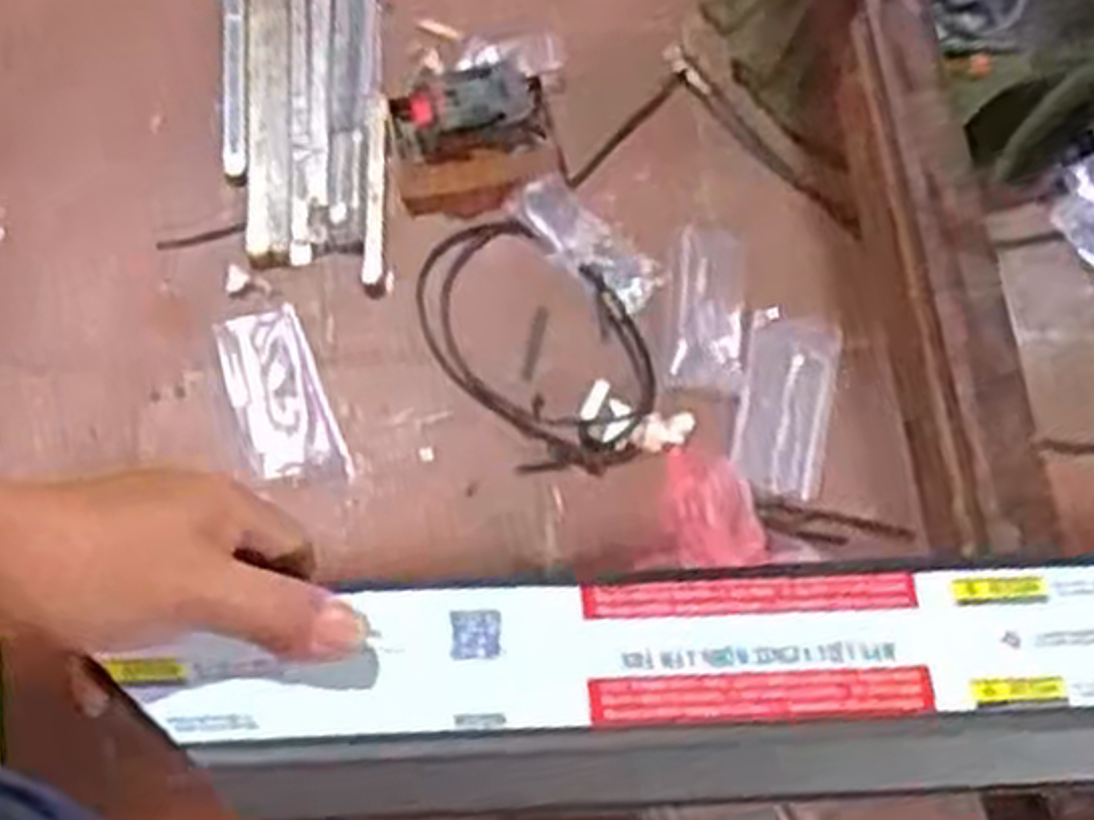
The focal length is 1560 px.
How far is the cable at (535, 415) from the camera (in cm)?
154.5
